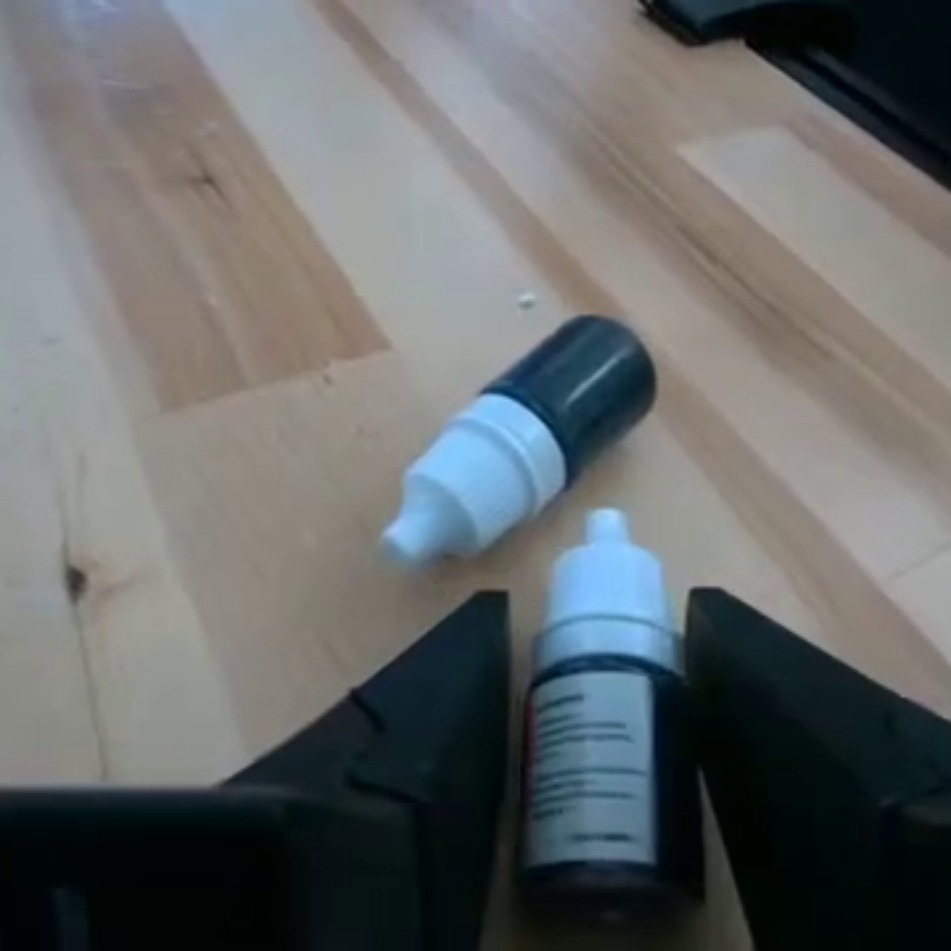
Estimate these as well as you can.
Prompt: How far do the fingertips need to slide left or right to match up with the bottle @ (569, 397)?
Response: 0.4 cm left

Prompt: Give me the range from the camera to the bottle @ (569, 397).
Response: 11.8 cm

